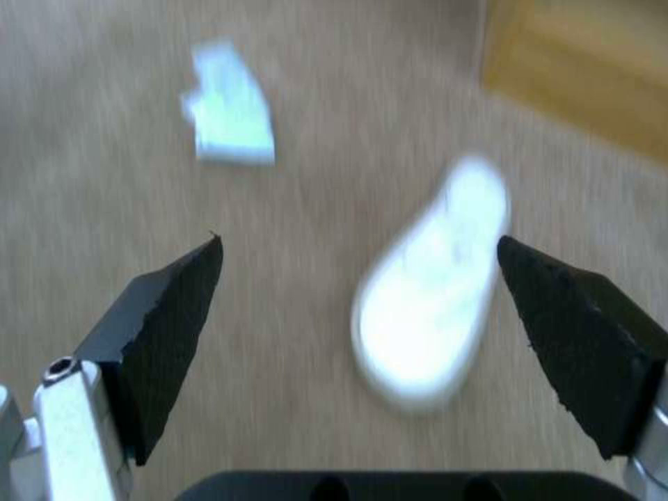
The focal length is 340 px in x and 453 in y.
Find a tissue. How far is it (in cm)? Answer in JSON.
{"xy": [234, 122], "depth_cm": 42.9}
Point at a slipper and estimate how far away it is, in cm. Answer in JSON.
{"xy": [431, 320], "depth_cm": 35.6}
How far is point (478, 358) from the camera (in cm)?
36.7
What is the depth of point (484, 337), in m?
0.379
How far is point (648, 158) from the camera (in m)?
0.510
